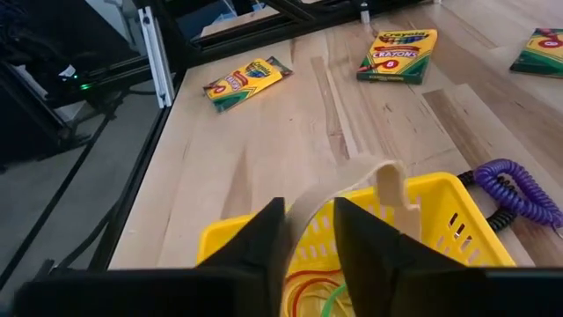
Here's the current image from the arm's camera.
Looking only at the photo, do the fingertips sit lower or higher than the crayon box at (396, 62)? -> The fingertips are lower in the photo.
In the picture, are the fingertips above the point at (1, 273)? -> Yes.
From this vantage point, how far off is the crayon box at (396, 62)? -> It's 0.323 meters away.
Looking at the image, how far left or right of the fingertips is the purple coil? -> 0.142 meters right or so.
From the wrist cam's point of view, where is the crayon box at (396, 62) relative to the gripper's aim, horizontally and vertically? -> Roughly 0.110 meters right and 0.046 meters up.
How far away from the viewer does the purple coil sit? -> The depth is 0.173 meters.
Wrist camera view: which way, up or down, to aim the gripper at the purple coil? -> Down in the wrist-cam view.
